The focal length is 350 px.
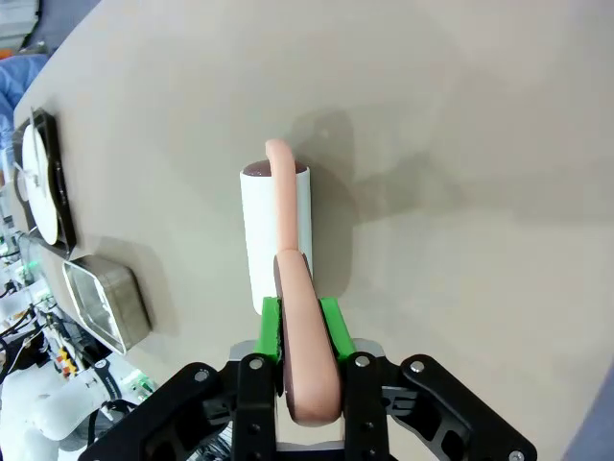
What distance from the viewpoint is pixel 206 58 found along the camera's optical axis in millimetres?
256

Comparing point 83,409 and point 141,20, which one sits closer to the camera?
point 141,20

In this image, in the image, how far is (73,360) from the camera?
5.627ft

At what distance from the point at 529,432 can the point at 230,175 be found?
1.051ft

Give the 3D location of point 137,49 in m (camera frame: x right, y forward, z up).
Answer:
(-0.181, 0.302, 0.198)

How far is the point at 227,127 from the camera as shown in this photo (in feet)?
0.87

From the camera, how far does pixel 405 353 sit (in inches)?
9.56

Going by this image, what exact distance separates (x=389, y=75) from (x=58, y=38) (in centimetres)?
313.4

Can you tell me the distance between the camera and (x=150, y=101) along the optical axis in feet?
1.02

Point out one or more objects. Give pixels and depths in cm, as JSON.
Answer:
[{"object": "table", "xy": [480, 115], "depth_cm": 16.7}]

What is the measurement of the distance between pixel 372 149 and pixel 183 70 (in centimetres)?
19.0

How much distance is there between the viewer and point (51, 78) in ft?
1.49

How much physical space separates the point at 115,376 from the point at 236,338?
71.9cm

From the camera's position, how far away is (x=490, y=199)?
17.9 centimetres

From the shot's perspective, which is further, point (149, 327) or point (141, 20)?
point (149, 327)

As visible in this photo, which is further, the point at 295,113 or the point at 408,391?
the point at 295,113

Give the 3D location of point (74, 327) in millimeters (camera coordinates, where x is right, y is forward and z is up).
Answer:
(-1382, 1690, -538)

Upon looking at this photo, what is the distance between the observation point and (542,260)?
0.17 m
